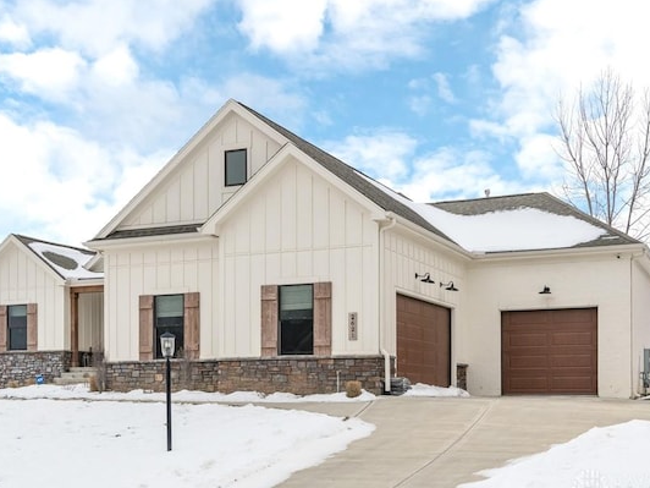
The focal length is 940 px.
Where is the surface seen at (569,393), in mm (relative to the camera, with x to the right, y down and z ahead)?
(5911, 3597, 22632)

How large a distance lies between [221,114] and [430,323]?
684 cm

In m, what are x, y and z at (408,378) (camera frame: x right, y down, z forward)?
(1.79, 2.87, 20.00)

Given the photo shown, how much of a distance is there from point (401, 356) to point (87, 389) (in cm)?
788

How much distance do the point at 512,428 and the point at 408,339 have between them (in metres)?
6.27

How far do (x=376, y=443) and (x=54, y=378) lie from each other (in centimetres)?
1644

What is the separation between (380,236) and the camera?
18792 mm

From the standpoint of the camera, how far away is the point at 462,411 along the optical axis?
15.8m

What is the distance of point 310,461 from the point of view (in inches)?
480

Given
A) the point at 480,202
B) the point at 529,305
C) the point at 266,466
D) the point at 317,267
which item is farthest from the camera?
the point at 480,202

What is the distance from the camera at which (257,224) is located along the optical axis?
1995cm

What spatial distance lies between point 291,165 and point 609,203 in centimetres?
1943

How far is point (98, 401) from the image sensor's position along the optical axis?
60.1 feet

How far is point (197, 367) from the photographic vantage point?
21.0m

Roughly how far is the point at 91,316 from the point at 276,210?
1182 cm

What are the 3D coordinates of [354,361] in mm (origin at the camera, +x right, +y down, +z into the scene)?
(599, 2350, 18750)

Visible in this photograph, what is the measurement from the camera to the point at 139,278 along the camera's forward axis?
861 inches

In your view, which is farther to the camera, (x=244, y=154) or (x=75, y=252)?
(x=75, y=252)

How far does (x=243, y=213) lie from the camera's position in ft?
65.9

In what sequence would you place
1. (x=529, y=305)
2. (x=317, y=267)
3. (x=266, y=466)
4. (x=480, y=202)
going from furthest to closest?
1. (x=480, y=202)
2. (x=529, y=305)
3. (x=317, y=267)
4. (x=266, y=466)

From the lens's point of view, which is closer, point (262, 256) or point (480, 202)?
point (262, 256)

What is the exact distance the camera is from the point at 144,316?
2167cm

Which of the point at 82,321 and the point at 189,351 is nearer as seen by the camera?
the point at 189,351
